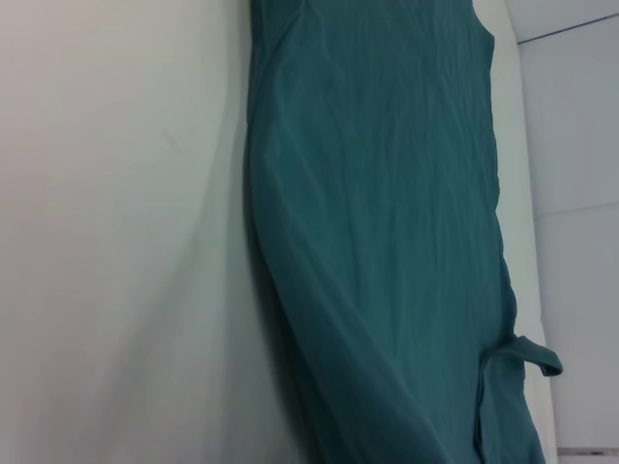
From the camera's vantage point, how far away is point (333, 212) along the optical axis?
0.288m

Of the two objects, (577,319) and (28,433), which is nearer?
(28,433)

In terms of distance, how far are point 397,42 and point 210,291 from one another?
30.6 cm

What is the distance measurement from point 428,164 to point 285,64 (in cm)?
23.1

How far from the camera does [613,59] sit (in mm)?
1031

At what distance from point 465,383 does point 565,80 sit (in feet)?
2.641

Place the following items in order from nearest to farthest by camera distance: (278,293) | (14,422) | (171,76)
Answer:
(14,422), (171,76), (278,293)

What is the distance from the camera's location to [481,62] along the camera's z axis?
0.736 metres

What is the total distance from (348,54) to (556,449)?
0.715m

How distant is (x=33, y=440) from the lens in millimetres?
134

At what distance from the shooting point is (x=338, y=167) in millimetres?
303

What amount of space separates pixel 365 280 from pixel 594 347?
69.3cm

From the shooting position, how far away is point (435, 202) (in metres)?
0.461

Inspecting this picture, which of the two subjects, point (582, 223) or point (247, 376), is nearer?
point (247, 376)

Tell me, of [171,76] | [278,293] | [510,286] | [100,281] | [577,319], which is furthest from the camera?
[577,319]

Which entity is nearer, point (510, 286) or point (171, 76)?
point (171, 76)

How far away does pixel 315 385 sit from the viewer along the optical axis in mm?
243

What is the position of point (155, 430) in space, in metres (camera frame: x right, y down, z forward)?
(-0.042, 0.055, 0.168)

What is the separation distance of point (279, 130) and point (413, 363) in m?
0.183

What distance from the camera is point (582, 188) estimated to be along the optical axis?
38.11 inches

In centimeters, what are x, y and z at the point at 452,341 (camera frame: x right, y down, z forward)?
(11.1, 7.9, 44.1)

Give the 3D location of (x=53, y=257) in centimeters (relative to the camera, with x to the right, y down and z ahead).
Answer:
(-6.1, 0.5, 14.6)

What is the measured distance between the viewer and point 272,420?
220 mm
